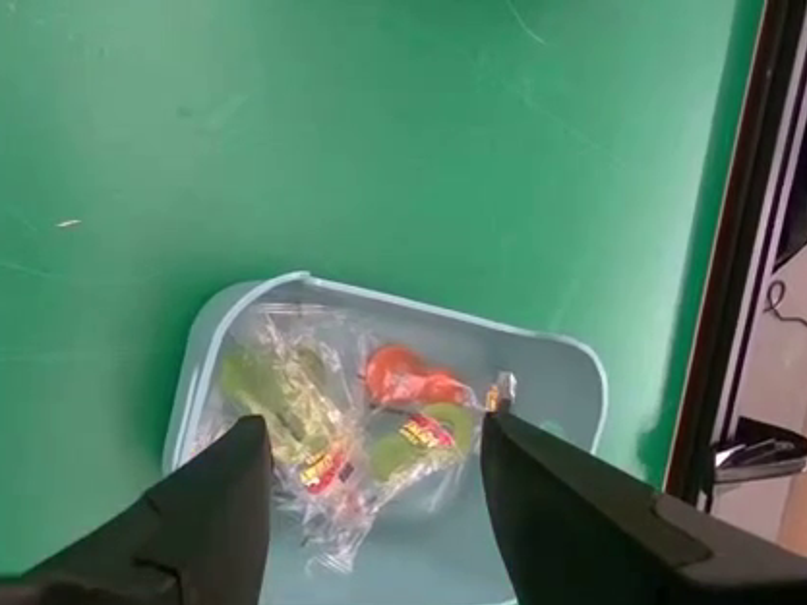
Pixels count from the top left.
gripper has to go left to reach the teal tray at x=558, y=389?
No.
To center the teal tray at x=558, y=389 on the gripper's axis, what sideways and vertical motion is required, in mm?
Right: 84 mm, down: 45 mm.
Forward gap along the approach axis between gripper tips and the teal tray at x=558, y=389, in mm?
Approx. 126 mm.
